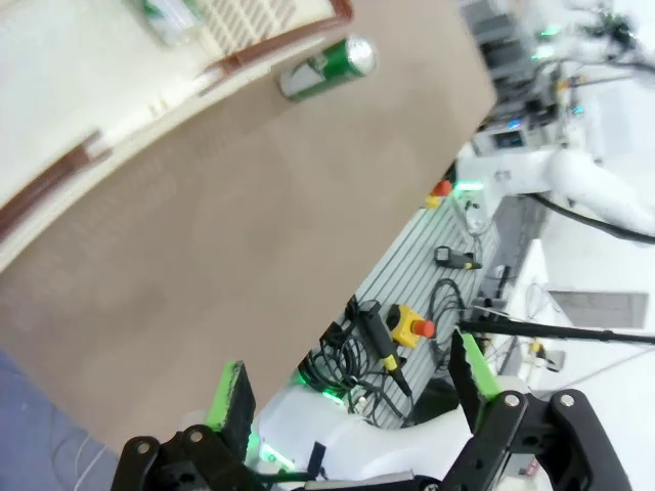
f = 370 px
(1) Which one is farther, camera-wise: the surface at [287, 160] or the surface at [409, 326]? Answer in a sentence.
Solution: In terms of distance to the camera, between the surface at [287, 160] and the surface at [409, 326] the larger belongs to the surface at [409, 326].
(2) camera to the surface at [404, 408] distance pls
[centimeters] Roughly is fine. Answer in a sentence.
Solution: The surface at [404, 408] lies at roughly 87 centimetres from the camera.
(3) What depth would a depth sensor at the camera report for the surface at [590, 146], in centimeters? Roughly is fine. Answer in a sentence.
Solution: From the lens, the surface at [590, 146] is about 218 centimetres away.
